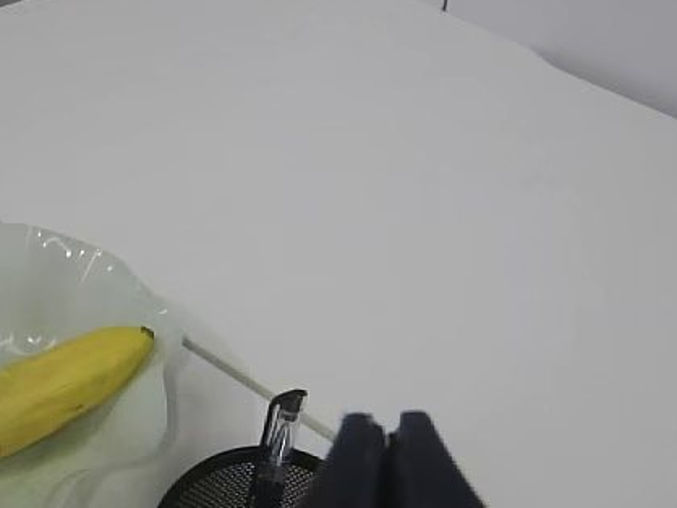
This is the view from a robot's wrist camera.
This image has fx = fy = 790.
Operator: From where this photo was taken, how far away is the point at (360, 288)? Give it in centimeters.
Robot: 56.4 cm
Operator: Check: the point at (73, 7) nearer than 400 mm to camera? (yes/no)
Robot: no
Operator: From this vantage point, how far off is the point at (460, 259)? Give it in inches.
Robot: 23.8 in
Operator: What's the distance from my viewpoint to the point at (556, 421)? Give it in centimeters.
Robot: 48.9 cm
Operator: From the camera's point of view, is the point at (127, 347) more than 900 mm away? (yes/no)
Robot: no
